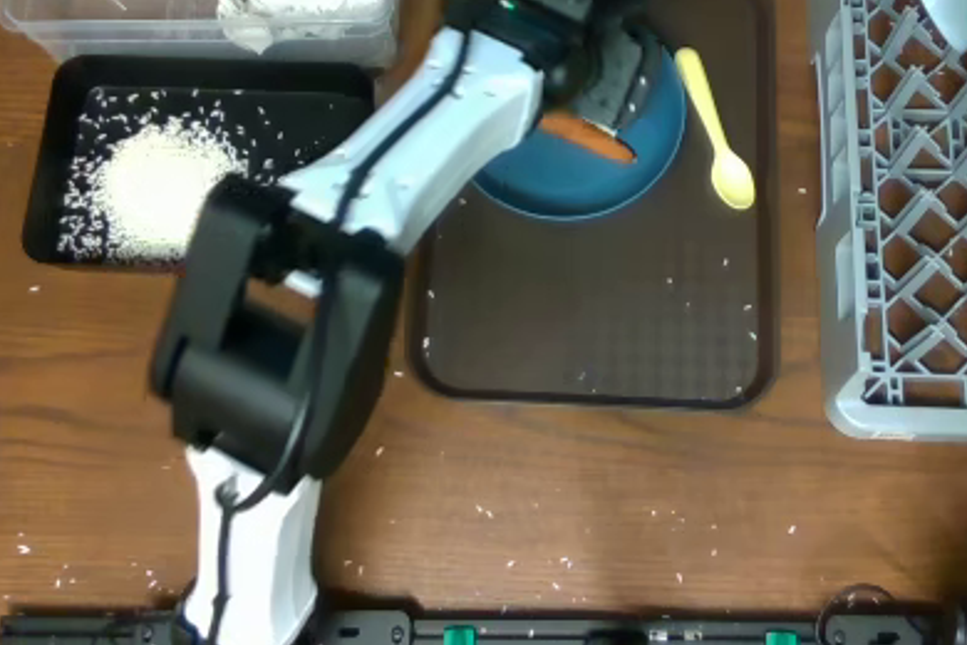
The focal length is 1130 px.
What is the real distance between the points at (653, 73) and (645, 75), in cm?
0.6
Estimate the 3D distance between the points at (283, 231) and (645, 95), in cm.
38.3
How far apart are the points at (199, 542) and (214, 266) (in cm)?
19.3
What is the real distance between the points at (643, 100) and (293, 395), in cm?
41.3
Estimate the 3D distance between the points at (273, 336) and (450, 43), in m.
0.19
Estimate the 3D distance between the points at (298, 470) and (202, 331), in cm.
7.6
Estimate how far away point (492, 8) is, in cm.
65.2
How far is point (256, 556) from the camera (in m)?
0.59
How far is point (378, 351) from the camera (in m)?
0.52
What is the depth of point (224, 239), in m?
0.49
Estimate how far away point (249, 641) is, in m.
0.65
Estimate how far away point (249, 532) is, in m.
0.58
